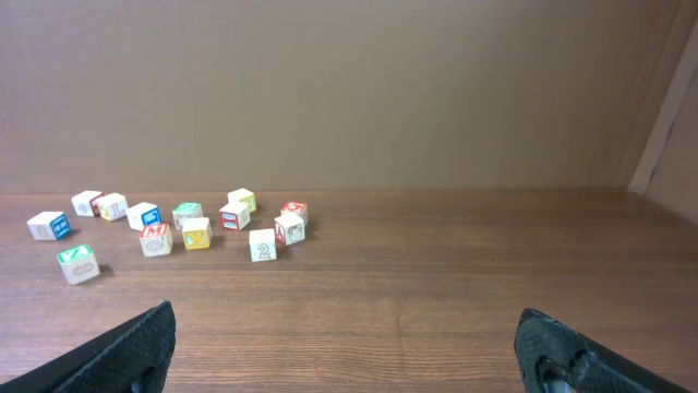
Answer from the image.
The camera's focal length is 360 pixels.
Someone faces the lens and wants the pale soccer-ball cube seen at (263,245). Starting from the green-faced cube seen at (76,258), which way should they reach, their right or left? Format: JSON
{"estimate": "left"}

From the camera's view, is the claim 'the green-faced cube seen at (76,258) is not left of the yellow-faced cube seen at (194,225)' mistaken? Format: JSON
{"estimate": "yes"}

Coming at the yellow-faced cube seen at (194,225) from the side nearest the gripper: is that from the right or left in the image? Format: JSON
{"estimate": "right"}

If a tag for the gripper must sit beside it facing the pale soccer-ball cube seen at (263,245), should it go on the gripper's left or right side? Format: JSON
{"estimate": "left"}

